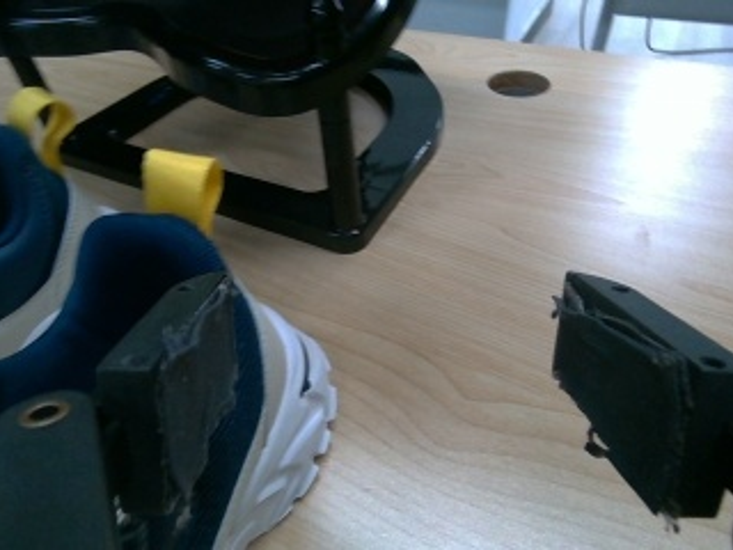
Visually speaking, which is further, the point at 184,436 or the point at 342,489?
the point at 342,489

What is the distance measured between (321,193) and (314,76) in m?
0.092

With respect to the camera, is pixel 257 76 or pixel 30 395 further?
pixel 257 76

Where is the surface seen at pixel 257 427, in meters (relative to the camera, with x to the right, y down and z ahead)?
(-0.033, 0.046, 0.150)

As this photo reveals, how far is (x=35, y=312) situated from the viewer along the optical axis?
7.55 inches

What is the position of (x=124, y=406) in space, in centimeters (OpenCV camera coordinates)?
(-3.3, 1.8, 6.7)

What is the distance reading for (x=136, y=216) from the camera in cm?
14.2

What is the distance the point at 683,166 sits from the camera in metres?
0.316

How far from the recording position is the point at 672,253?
0.866ft

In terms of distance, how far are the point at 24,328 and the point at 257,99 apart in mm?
133

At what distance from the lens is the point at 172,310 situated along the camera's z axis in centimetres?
8.4

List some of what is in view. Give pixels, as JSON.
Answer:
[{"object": "sneaker", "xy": [97, 344]}]

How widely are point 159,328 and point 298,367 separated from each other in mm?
113

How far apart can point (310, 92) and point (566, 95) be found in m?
0.256

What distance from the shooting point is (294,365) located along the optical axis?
0.607 feet

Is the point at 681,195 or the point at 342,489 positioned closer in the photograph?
the point at 342,489

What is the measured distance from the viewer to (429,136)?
1.103 feet

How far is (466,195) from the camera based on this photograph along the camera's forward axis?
12.14 inches
